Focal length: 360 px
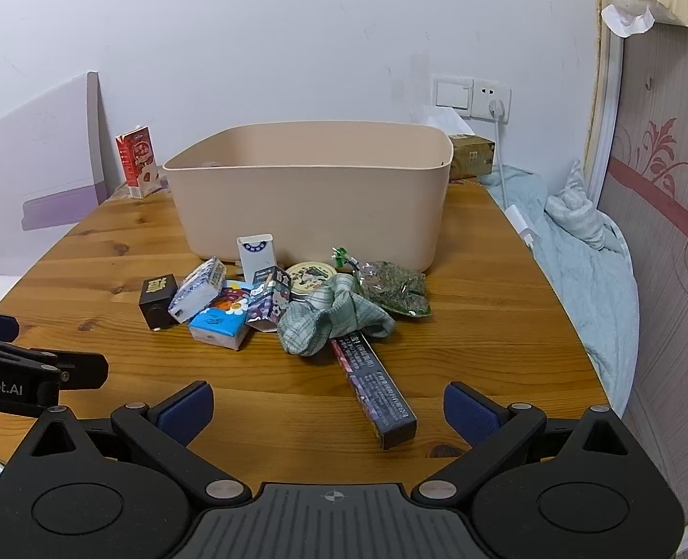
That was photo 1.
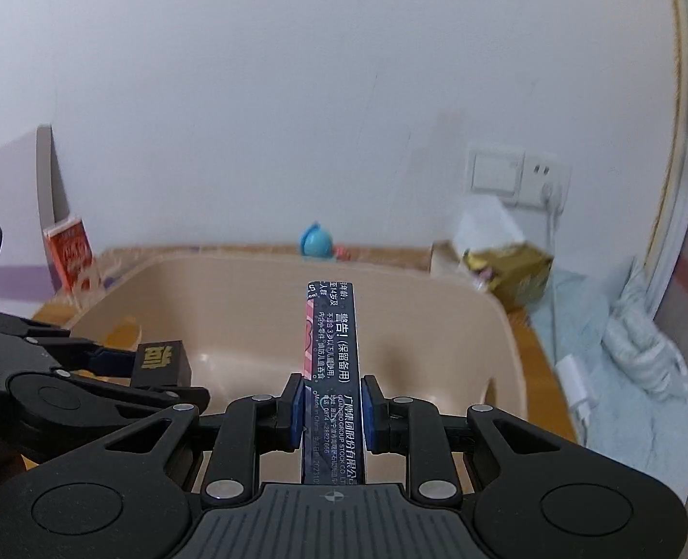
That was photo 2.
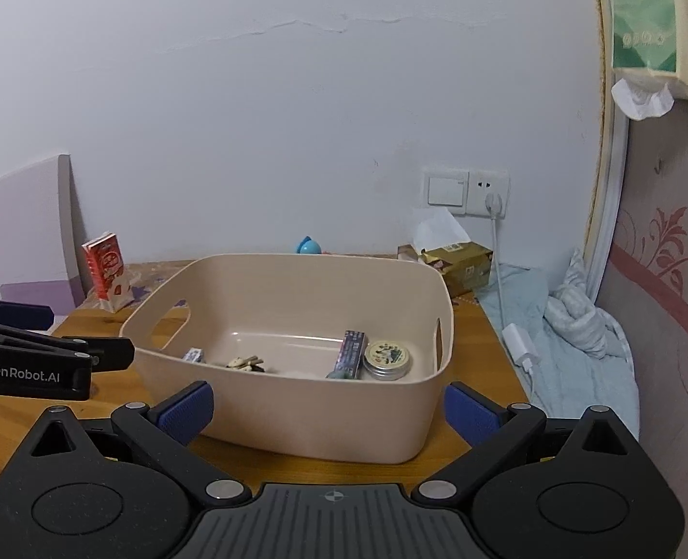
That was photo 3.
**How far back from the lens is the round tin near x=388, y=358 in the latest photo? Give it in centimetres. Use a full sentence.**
In camera coordinates, the round tin near x=388, y=358 in the latest photo has a depth of 40.4 cm.

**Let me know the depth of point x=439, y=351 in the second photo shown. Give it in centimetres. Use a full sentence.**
The image puts point x=439, y=351 in the second photo shown at a depth of 28.2 cm.

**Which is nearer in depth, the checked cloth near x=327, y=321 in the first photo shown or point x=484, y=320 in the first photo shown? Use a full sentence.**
The checked cloth near x=327, y=321 in the first photo shown and point x=484, y=320 in the first photo shown differ in depth, and the closer of them is the checked cloth near x=327, y=321 in the first photo shown.

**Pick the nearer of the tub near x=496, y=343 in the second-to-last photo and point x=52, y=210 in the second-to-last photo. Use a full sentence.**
When the tub near x=496, y=343 in the second-to-last photo and point x=52, y=210 in the second-to-last photo are compared by distance to the camera, the closer is the tub near x=496, y=343 in the second-to-last photo.

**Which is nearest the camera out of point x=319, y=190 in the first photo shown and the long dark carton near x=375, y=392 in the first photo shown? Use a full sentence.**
Of point x=319, y=190 in the first photo shown and the long dark carton near x=375, y=392 in the first photo shown, the lower depth value goes to the long dark carton near x=375, y=392 in the first photo shown.

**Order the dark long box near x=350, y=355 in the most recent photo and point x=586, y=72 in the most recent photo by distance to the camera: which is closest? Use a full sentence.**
For the dark long box near x=350, y=355 in the most recent photo versus point x=586, y=72 in the most recent photo, closer to the camera is the dark long box near x=350, y=355 in the most recent photo.

